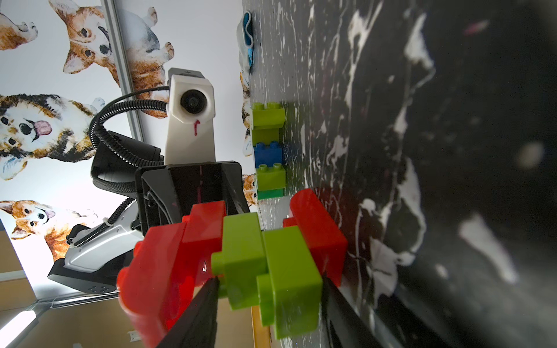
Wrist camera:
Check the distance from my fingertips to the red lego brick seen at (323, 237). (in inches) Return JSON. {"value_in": 1.4}
